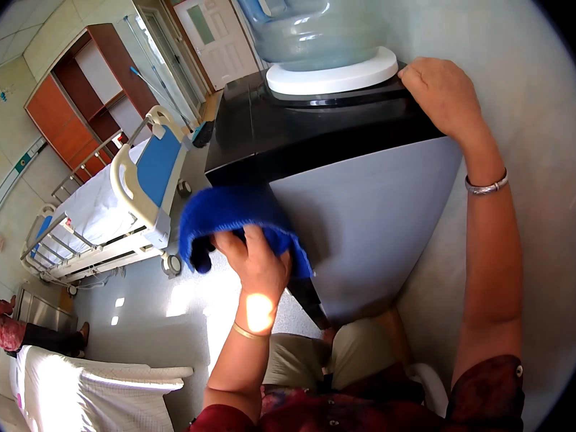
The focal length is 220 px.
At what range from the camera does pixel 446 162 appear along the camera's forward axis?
21.7 cm

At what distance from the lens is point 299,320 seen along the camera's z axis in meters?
1.024

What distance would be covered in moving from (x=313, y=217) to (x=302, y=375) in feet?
1.510

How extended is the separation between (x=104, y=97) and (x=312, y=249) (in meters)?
3.325

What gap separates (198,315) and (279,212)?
1196 millimetres

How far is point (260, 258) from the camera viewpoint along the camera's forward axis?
226 mm

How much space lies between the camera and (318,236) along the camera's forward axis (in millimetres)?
290

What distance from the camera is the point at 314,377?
489 mm

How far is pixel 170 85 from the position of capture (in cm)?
231.4

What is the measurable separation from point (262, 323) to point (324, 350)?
0.653 meters

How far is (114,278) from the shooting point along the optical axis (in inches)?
58.48

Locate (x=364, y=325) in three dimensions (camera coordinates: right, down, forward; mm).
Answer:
(216, 302, 536)

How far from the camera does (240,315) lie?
0.902 ft

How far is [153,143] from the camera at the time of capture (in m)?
1.137

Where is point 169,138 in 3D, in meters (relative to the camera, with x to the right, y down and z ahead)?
(-0.793, -0.531, 1.279)

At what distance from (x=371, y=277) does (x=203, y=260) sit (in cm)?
37.6

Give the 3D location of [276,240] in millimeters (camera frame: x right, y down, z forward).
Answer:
(-12, 26, 231)
